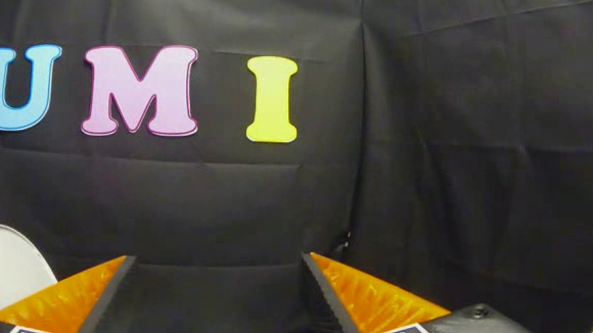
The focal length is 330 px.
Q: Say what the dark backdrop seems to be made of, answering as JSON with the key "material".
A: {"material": "cloth"}
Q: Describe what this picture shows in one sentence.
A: Colourful letters, a blue U, a pink M and a yellow I, are fixed to a creased black backdrop, with a gripper's orange fingers at the bottom and part of a pale rounded object at the lower left.
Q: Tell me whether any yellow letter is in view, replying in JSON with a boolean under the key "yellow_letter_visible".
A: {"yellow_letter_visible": true}
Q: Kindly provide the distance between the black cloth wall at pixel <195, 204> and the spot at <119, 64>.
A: About 58.1cm.
